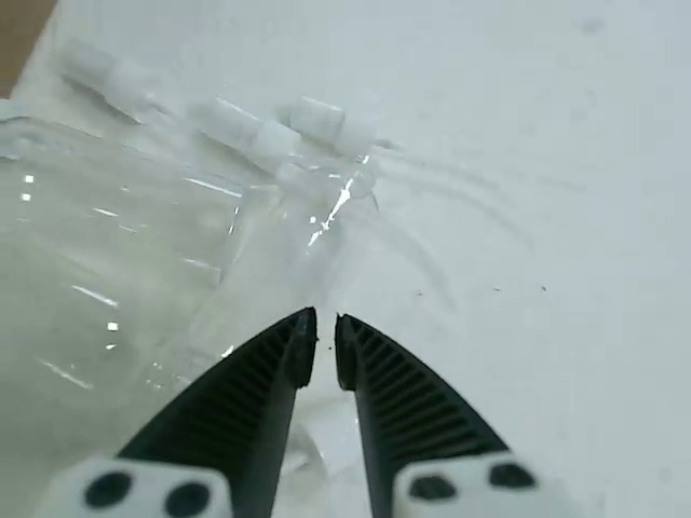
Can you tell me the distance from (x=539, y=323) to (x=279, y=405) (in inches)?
7.07

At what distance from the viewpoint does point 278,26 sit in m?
0.279

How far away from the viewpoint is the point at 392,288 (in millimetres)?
231

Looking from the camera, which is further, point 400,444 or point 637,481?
point 637,481

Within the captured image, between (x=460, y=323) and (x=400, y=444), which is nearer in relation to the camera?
(x=400, y=444)

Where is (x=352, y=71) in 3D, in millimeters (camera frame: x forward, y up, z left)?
(280, 108, 0)

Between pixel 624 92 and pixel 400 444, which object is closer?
pixel 400 444

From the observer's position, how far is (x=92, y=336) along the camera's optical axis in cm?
18.9

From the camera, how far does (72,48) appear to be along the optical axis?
0.782 ft

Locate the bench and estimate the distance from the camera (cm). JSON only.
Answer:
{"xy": [561, 215], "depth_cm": 27.7}

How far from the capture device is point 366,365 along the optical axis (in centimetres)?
11.3

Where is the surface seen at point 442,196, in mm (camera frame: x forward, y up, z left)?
(260, 33, -48)

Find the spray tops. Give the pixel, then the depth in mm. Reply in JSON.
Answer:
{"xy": [254, 131], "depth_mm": 246}

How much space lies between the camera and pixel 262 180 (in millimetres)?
235

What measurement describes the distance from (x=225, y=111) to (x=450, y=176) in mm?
123

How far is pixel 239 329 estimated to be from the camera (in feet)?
0.671

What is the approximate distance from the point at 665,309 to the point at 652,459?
3.27 inches

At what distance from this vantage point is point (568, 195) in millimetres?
284

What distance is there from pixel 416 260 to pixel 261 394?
15.1 centimetres
